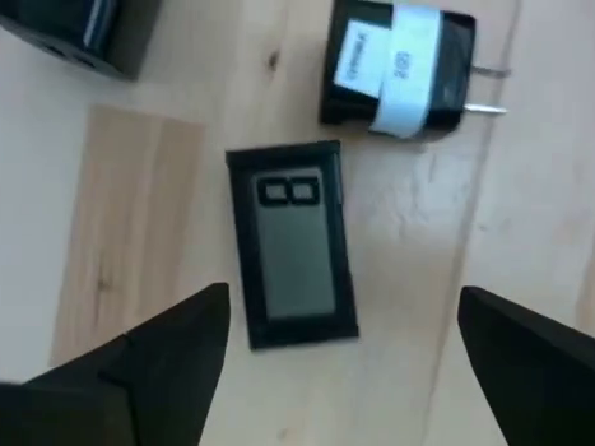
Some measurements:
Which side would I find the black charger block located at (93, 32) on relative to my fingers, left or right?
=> left
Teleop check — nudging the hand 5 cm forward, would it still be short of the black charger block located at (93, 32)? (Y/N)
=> N.
